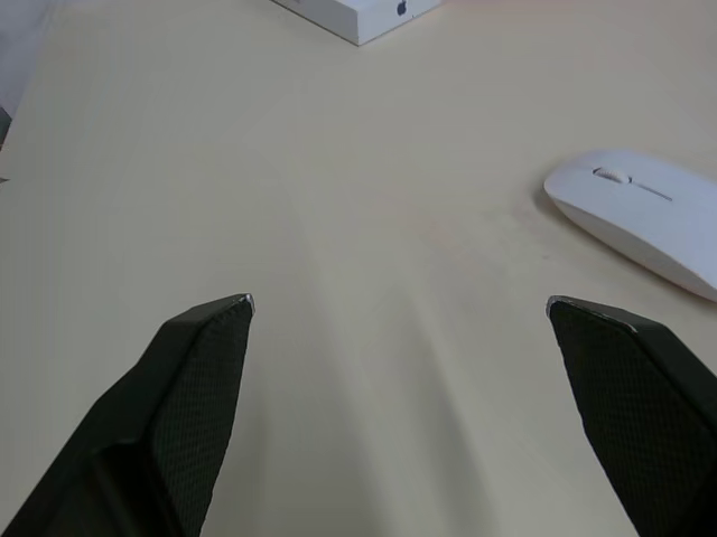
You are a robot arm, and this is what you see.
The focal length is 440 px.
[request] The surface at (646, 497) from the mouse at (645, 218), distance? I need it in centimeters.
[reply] 17.0
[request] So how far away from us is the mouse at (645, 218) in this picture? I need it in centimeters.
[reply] 20.1
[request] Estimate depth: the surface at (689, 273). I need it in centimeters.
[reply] 18.0
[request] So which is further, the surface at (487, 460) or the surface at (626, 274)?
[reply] surface at (626, 274)
